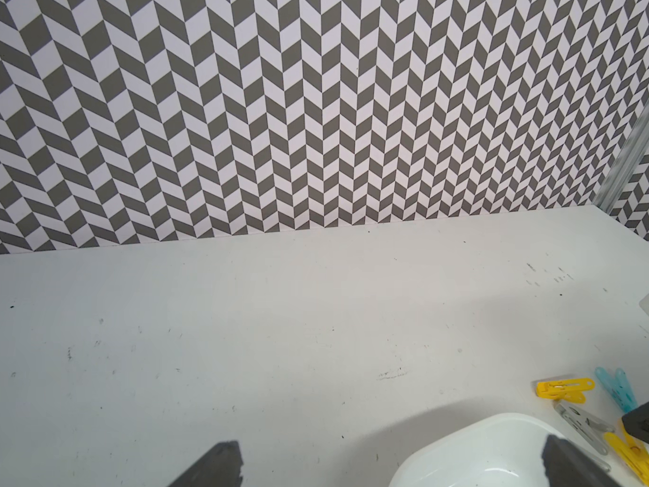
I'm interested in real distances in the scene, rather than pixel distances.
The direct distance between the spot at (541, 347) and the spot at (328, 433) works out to 0.284 m.
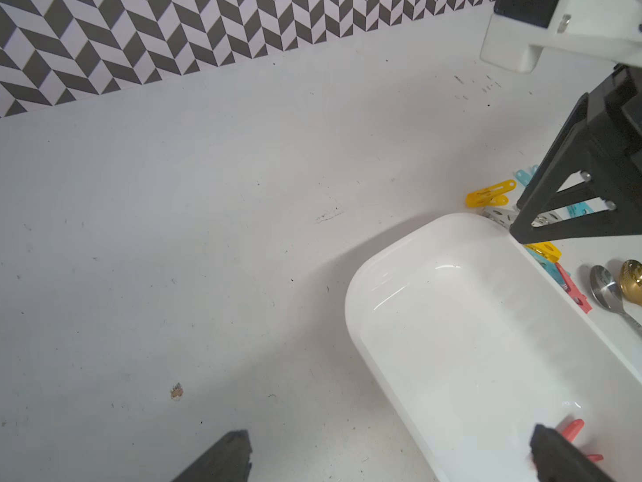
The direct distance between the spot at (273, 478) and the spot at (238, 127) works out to 0.368 m.
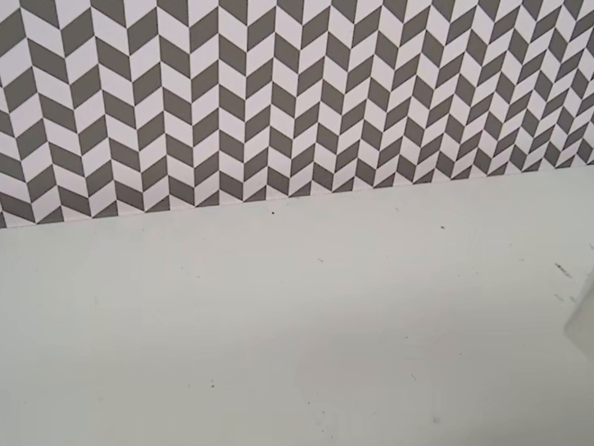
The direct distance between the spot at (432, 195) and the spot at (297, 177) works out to 0.146 m.
